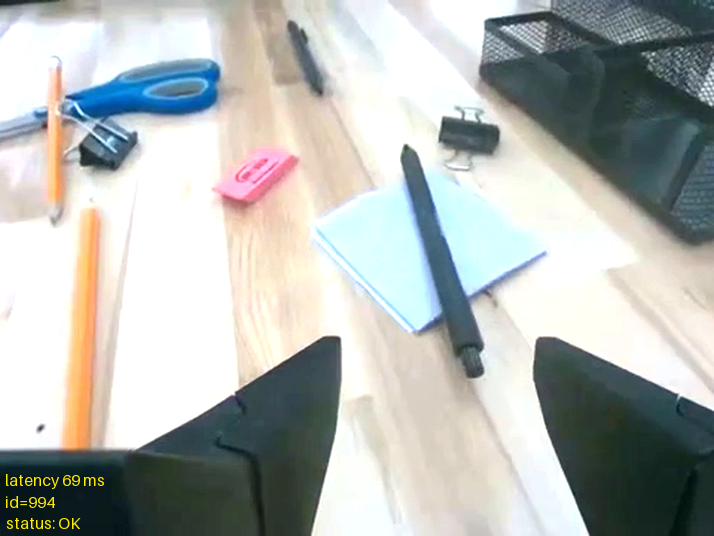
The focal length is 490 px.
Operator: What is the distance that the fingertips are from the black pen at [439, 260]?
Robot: 8.9 cm
